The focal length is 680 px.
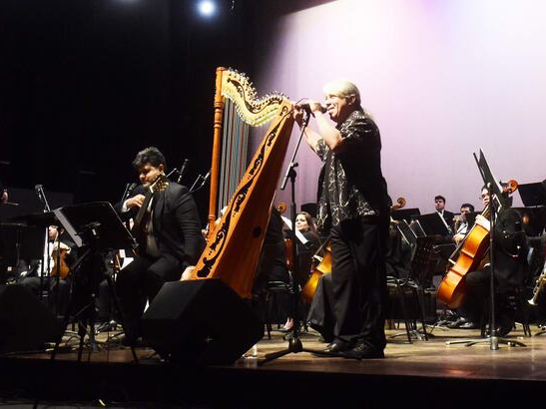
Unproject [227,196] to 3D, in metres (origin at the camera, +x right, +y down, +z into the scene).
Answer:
(-0.28, -0.05, 4.13)

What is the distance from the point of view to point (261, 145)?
391cm

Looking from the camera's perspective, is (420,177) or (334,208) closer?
(334,208)

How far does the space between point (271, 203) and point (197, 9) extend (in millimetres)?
7952

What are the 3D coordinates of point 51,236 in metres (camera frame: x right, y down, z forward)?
(-2.94, 0.43, 9.13)

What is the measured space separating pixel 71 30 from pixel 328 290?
7.32 metres

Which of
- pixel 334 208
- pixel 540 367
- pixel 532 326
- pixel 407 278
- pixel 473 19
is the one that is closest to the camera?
pixel 540 367

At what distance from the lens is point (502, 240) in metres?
5.73

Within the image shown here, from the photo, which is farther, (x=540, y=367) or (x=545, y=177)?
(x=545, y=177)

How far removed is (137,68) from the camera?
35.5 ft

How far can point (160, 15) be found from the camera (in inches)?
435

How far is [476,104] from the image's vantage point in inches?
371

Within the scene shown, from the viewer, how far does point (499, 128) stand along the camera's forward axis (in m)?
9.28

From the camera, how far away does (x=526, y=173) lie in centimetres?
909

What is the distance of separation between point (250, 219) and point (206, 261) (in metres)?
0.35

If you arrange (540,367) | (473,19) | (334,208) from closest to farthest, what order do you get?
1. (540,367)
2. (334,208)
3. (473,19)

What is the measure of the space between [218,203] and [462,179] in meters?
6.23

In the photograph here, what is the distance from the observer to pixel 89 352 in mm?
4017

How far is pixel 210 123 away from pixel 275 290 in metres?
4.94

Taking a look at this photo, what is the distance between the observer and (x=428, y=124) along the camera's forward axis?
981 centimetres

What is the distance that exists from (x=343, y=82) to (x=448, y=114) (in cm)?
602

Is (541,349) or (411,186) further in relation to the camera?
(411,186)

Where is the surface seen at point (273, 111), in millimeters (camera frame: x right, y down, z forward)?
(0, -531, 3879)
